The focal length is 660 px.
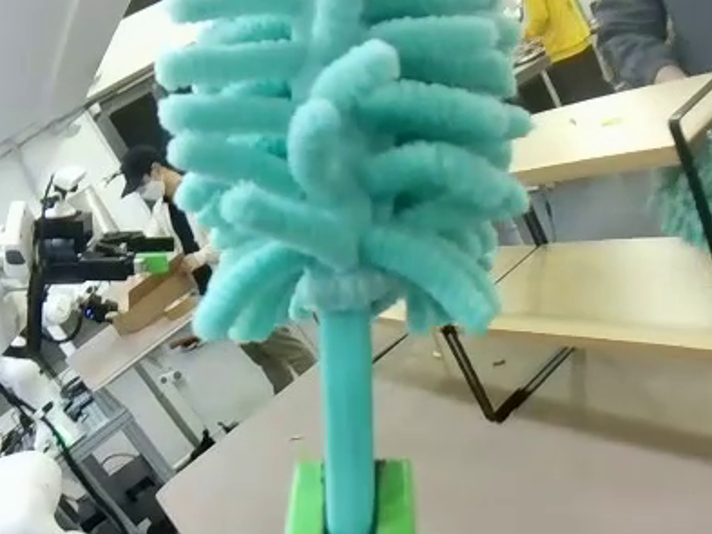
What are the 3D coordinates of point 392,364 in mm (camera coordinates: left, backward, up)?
(-65, -1163, -174)

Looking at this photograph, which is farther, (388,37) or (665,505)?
(665,505)

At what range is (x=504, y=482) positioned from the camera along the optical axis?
726 mm

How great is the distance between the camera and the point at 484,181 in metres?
0.108

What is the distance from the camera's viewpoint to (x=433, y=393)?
996 millimetres

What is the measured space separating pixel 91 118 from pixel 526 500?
6099mm

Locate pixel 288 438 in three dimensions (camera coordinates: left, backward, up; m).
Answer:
(0.116, -1.109, -0.298)

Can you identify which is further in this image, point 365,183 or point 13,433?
point 13,433

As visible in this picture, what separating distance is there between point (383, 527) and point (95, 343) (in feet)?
9.401

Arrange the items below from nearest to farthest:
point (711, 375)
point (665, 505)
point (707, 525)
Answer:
point (707, 525)
point (665, 505)
point (711, 375)

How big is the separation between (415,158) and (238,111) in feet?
0.098

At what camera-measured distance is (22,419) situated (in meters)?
2.294

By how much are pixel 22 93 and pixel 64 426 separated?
3.055 meters

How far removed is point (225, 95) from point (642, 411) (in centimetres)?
71.8

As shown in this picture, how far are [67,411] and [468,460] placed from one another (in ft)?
6.571

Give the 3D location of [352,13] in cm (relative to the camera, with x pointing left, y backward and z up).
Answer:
(0.0, -10.1, 4.1)

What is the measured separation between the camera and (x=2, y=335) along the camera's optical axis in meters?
0.761

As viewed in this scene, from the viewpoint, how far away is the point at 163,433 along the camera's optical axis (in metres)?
3.005

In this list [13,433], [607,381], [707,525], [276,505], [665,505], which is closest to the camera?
[707,525]

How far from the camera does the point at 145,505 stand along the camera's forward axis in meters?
2.588

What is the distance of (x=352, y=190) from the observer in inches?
4.11

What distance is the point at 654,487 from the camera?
58.9 cm

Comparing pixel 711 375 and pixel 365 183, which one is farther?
pixel 711 375
